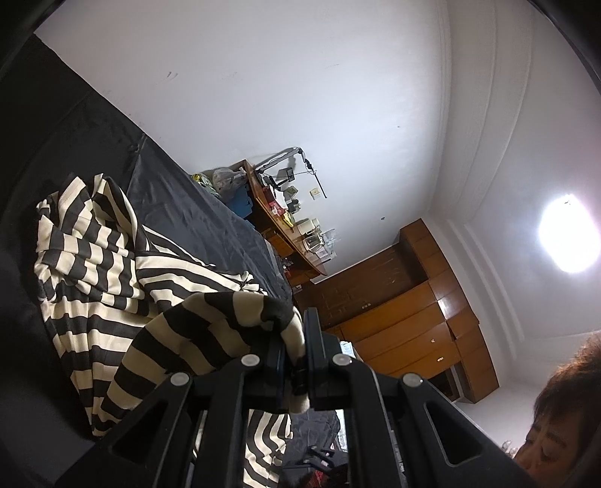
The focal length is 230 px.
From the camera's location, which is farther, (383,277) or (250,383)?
(383,277)

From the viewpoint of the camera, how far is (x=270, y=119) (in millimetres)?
1474

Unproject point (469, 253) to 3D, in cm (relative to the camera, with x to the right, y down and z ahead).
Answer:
(277.4, -3.5, 296.7)

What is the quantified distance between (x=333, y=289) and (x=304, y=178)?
2790 mm

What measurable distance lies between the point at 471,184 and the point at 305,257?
7.598 feet

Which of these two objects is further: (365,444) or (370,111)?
(370,111)

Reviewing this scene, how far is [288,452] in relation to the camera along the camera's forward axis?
28.6 centimetres

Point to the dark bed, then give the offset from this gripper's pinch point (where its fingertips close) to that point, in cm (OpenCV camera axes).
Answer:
(195, 210), offset (-20.4, -12.8, 30.4)

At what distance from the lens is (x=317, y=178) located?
2.160 m

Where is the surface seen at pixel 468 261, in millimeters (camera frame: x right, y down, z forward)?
(2788, 86, 3002)

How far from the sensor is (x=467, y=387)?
9.139 ft

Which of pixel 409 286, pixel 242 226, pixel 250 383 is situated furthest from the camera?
pixel 409 286

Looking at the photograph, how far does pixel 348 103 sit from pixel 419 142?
45.89 inches

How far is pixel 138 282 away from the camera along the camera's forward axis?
0.206m

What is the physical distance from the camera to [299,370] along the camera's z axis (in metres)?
0.089

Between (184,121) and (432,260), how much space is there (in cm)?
400.3

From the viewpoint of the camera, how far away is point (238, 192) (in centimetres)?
167.9

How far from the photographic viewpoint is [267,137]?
5.286 feet
